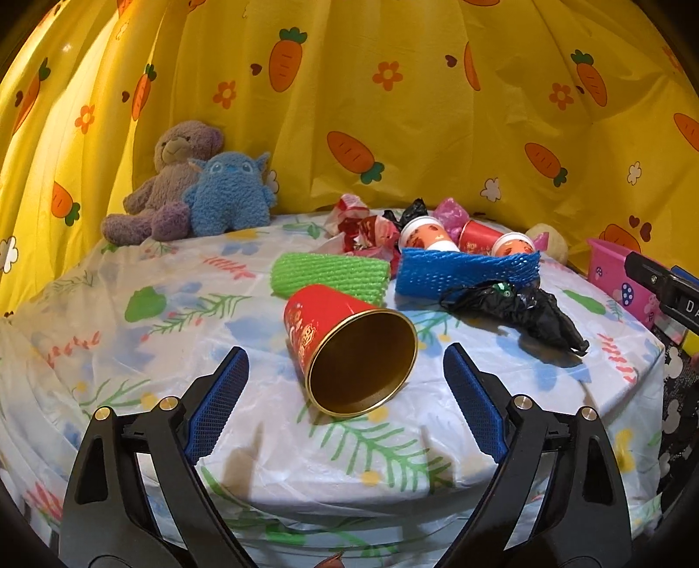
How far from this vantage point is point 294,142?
1.648 ft

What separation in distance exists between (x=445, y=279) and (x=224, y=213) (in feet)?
1.39

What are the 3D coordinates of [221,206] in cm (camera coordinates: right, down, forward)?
(-24.3, -14.1, 46.6)

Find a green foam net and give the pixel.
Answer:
(332, 273)

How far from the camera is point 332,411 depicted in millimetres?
140

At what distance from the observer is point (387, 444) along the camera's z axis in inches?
5.10

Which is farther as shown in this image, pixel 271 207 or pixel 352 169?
pixel 352 169

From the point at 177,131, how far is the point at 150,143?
0.12 meters

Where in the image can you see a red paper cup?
(349, 345)

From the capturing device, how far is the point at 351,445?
129mm

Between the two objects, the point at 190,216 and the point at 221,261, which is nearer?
the point at 221,261

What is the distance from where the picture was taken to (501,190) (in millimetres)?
549

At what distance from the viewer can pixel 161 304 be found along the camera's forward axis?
0.813 feet

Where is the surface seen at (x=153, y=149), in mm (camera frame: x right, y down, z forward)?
(-538, -363, 534)

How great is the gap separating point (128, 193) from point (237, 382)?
77.7 centimetres

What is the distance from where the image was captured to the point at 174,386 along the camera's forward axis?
0.482ft

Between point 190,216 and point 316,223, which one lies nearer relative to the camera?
point 190,216

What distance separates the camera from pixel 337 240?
31.1 cm

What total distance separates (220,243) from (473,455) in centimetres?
45.4
